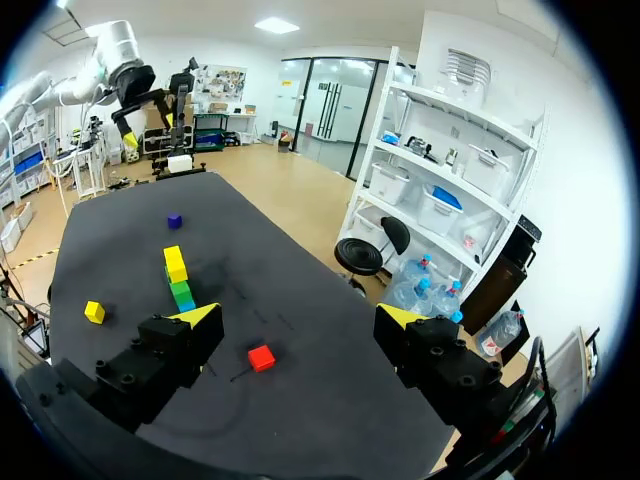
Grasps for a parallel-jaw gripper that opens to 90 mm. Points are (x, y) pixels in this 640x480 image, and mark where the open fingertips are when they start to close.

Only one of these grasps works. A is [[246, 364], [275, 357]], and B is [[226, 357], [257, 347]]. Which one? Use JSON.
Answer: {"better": "A", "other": "slips"}

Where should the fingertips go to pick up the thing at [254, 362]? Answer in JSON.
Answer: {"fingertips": [[245, 366], [276, 355]]}

